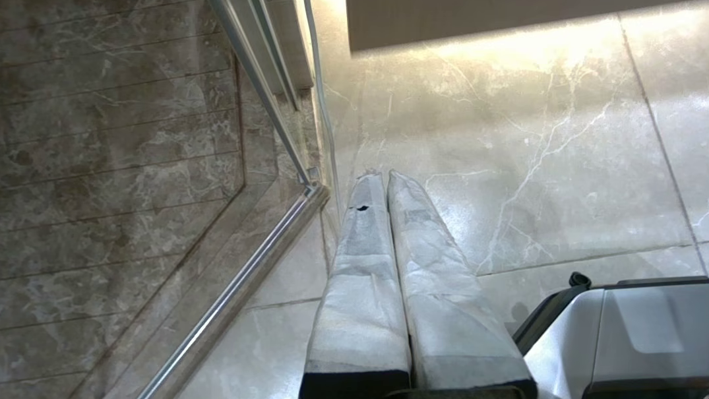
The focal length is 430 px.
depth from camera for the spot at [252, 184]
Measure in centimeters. 70.1
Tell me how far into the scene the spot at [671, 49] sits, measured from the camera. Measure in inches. 30.3
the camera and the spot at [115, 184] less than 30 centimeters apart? No.
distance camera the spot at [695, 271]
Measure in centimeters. 66.8
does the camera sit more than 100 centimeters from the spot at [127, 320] No.
